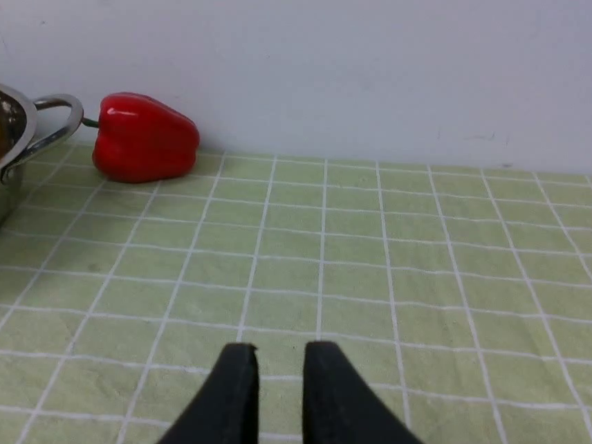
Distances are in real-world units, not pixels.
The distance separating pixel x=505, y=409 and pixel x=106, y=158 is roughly 35 centimetres.
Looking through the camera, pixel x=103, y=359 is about 34 centimetres away.
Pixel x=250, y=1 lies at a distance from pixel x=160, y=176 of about 16 centimetres.
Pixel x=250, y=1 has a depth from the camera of 50 centimetres.
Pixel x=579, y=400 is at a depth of 33 centimetres.
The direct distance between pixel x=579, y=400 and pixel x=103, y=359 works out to 25 centimetres.
